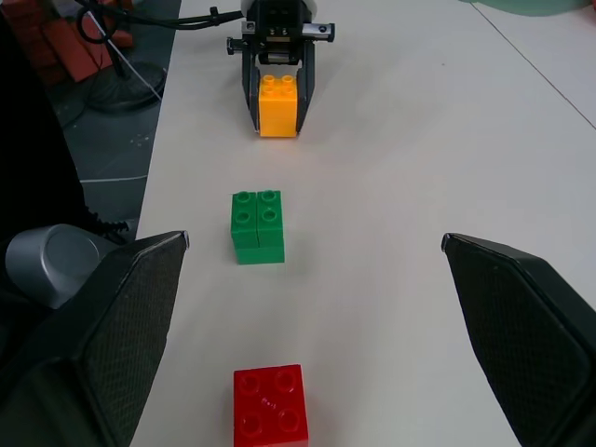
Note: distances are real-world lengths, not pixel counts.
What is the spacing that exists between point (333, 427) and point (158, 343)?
130mm

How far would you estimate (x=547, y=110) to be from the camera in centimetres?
33.4

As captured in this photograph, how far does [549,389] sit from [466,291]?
3.1 centimetres

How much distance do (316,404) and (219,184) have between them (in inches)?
6.75

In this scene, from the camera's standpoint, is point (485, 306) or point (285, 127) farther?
point (285, 127)

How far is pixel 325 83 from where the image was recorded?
1.196 feet

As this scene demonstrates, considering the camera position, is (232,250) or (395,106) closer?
(232,250)

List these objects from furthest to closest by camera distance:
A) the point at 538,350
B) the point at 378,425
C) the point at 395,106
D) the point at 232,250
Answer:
the point at 395,106 → the point at 232,250 → the point at 378,425 → the point at 538,350

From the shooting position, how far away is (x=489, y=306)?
79mm

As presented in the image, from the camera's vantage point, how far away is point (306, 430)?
0.145 metres

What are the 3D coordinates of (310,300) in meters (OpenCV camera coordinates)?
(0.010, 0.046, 0.221)

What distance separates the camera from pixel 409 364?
19.4cm

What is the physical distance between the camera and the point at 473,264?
0.086 metres

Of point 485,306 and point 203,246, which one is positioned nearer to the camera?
point 485,306

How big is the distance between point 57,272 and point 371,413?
32.1cm

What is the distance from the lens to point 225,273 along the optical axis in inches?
9.31

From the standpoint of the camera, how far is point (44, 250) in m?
0.347

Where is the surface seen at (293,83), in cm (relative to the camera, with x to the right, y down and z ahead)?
(0.0, -11.3, 29.6)

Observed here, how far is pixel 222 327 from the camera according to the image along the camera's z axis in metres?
0.212

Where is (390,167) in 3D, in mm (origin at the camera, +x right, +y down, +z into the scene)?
(77, -44, 289)

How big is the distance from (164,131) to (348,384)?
262 mm

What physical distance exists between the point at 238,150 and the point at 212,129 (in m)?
0.040

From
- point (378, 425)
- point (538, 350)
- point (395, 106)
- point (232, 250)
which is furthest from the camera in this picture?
point (395, 106)
